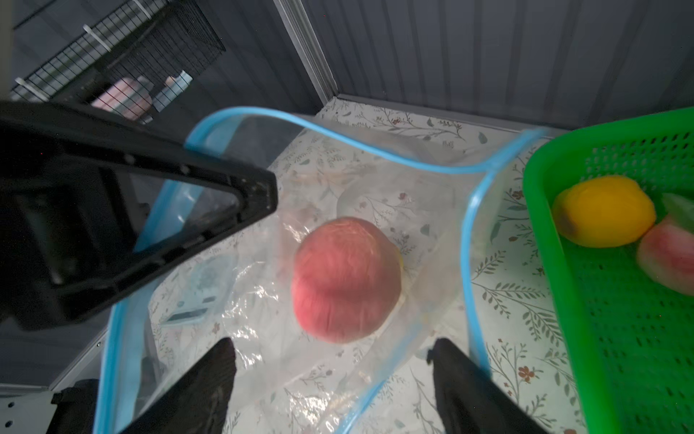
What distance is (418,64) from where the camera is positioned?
48.3cm

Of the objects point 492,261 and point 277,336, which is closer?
point 492,261

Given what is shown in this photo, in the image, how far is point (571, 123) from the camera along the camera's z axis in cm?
36.6

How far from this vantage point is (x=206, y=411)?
0.077m

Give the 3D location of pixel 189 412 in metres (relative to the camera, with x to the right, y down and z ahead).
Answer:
(-0.040, 0.051, 0.067)

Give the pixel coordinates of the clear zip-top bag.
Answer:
(375, 179)

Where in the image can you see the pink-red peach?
(345, 280)

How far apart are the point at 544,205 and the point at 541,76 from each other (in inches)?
9.14

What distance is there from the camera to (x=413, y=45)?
46.2 cm

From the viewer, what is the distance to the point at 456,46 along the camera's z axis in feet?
1.339

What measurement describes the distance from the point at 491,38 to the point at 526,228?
10.52 inches

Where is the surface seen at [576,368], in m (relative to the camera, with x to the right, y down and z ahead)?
(0.175, 0.105, 0.177)

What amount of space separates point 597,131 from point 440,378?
0.313 meters

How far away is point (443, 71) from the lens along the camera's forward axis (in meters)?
0.458

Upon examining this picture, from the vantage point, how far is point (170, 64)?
48.5 cm

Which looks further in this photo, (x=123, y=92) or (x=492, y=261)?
(x=123, y=92)

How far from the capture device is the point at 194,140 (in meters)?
0.086

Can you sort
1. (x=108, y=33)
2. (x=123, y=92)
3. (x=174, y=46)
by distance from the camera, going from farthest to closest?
(x=174, y=46) → (x=108, y=33) → (x=123, y=92)

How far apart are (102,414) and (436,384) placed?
143 millimetres
